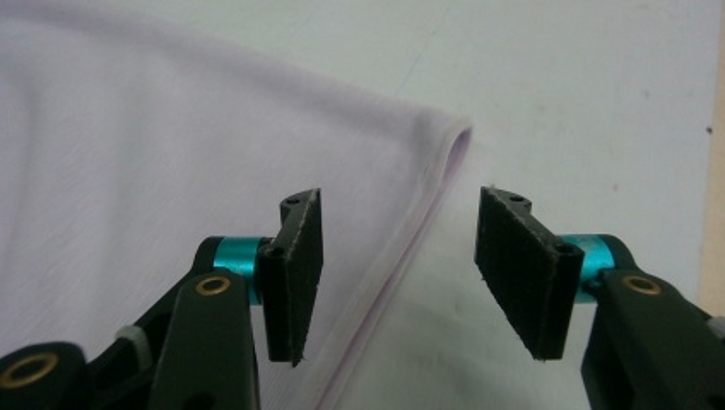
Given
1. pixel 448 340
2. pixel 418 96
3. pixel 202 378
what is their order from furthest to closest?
pixel 418 96
pixel 448 340
pixel 202 378

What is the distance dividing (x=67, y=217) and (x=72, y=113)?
67 mm

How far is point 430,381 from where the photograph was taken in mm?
109

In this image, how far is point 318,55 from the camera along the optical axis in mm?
192

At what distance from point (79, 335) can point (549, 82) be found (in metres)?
0.211

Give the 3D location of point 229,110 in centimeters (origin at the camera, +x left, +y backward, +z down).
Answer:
(6.3, -17.7, -4.5)

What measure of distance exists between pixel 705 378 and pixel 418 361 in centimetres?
7.4

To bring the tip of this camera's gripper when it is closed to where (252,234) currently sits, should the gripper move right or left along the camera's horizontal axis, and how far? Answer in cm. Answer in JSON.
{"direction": "left", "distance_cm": 5.0}

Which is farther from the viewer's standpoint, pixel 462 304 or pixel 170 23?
pixel 170 23

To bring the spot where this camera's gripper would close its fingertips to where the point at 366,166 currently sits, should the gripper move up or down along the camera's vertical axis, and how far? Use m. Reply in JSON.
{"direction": "up", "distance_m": 0.022}

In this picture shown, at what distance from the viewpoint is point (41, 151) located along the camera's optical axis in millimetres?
176

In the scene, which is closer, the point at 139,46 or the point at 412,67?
the point at 412,67

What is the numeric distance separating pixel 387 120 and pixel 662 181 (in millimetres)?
107

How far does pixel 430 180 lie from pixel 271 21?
0.464 feet

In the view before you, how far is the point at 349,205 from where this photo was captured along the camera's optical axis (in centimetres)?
14.3

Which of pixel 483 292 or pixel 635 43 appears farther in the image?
pixel 635 43

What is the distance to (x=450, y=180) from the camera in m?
0.144

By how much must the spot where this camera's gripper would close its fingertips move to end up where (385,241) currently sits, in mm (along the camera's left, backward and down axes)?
(0, -21, 7)

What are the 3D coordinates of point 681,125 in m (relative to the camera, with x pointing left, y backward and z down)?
(-0.128, -0.148, -0.032)

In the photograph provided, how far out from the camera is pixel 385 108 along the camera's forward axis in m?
0.167

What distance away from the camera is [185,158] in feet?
0.538

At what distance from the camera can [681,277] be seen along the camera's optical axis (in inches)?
4.62

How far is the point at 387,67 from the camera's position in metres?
0.182

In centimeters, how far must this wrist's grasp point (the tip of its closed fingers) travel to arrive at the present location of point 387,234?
2.3

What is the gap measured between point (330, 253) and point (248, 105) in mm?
90

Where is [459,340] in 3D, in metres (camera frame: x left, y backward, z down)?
(-0.030, -0.114, 0.042)

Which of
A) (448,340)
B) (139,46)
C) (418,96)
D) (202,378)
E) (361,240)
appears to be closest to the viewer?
(202,378)
